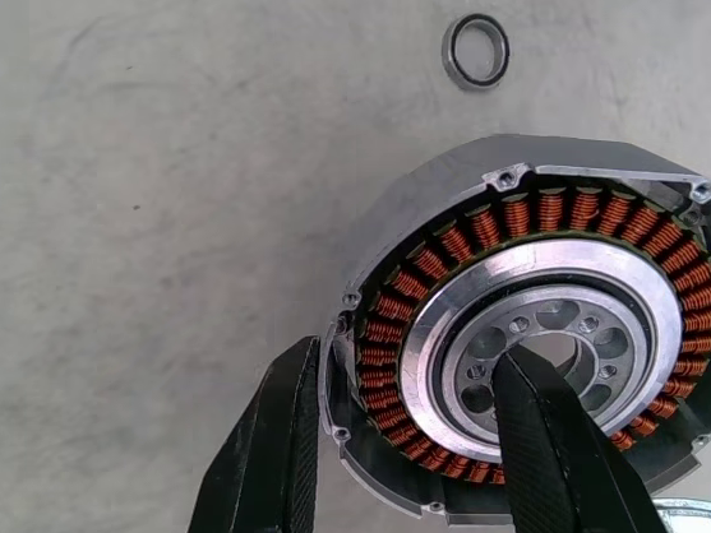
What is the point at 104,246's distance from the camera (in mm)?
114

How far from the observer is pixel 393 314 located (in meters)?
0.101

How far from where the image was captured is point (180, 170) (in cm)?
11.6

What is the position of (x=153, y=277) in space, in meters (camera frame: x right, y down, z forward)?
(-0.047, 0.003, 0.118)

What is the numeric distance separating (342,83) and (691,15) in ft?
0.392

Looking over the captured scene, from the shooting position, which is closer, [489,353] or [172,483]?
[489,353]

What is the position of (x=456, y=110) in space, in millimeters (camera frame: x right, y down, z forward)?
(28, -43, 140)

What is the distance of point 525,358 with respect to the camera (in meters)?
0.092

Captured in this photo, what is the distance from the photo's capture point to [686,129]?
0.548 feet

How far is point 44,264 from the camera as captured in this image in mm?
111

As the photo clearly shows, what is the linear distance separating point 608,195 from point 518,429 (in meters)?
0.042

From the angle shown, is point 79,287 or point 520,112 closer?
point 79,287

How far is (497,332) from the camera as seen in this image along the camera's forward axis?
0.307ft

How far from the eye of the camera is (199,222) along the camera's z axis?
0.390ft

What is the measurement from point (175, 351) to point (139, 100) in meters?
0.058

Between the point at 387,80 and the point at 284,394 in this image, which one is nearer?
the point at 284,394

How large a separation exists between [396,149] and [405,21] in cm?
3.3
